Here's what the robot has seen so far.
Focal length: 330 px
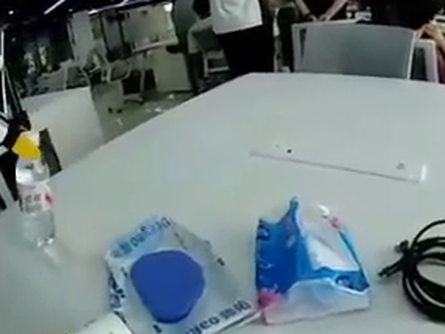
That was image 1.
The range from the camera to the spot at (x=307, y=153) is 58.7 cm.
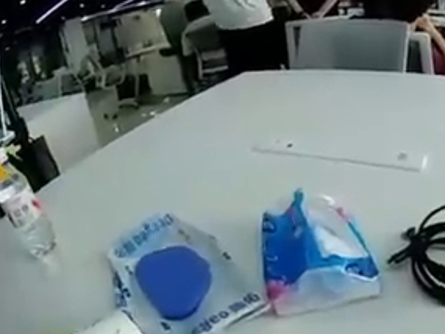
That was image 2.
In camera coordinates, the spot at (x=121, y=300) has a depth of 34.7 cm.
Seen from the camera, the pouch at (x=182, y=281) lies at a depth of 34.7 cm.
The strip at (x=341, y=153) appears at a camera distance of 53.3 cm.
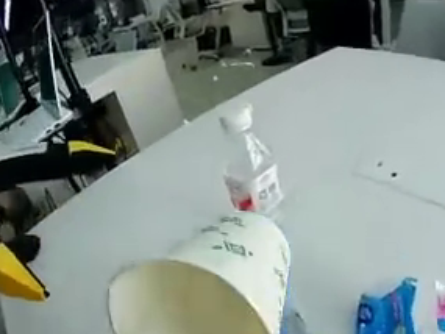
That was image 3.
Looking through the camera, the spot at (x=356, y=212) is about 41.4 cm away.
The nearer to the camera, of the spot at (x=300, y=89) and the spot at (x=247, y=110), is the spot at (x=247, y=110).
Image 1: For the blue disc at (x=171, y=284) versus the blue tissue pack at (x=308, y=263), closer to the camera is the blue tissue pack.
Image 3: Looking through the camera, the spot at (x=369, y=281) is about 32.2 cm away.
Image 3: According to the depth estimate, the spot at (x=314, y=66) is 96.2 cm from the camera.
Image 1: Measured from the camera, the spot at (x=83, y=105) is 219.2 cm away.
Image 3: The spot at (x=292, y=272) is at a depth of 36.5 cm.
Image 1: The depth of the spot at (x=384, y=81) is 94.9 cm.
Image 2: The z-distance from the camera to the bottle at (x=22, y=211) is 42.0 cm.
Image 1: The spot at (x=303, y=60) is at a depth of 133.7 cm.
